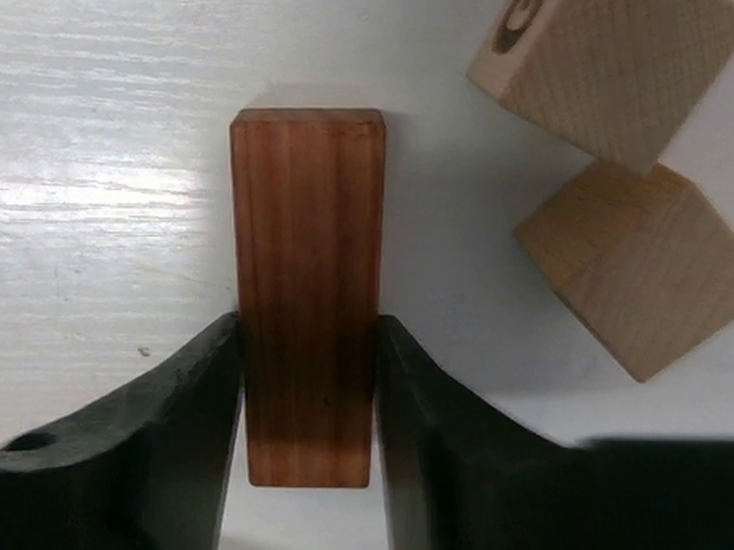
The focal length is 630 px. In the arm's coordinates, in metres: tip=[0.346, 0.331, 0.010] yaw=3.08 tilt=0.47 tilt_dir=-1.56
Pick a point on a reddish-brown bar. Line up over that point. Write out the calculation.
Reddish-brown bar: at (306, 294)
Going straight down, the gripper lands at: (308, 330)
Error right in the picture ≈ 0.001 m
Error up in the picture ≈ 0.015 m
Picture right, in the arm's axes = (cos(yaw), sin(yaw)) = (cos(3.08), sin(3.08)) = (-0.998, 0.062)
Picture up, in the arm's axes = (-sin(yaw), cos(yaw)) = (-0.062, -0.998)
Move = error right × picture right + error up × picture up = 0.001 × (-0.998, 0.062) + 0.015 × (-0.062, -0.998) = (-0.002, -0.015) m
Target = tip + move = (0.346, 0.331) + (-0.002, -0.015) = (0.344, 0.316) m
Length of the move = √((-0.002)² + (-0.015)²) = 0.015 m
Lined up before moving (within 0.02 m)? 0.015 < 0.02, so yes
